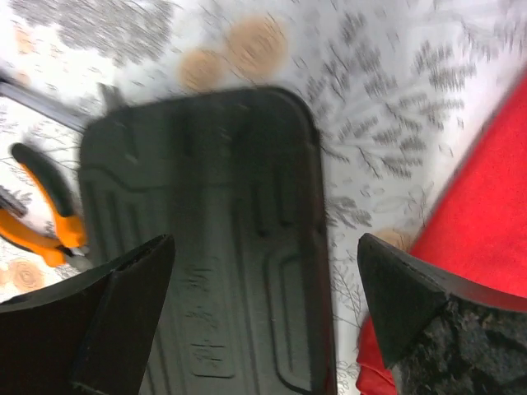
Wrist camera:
Lateral shift needed to align the end effector with the red cloth at (474, 236), in centimetres? -> right by 13
If the end effector travels 4 cm straight along where it's pointed, does it stop short of the red cloth at (474, 236)? Write 1 for yes and 0 for no. -> 0
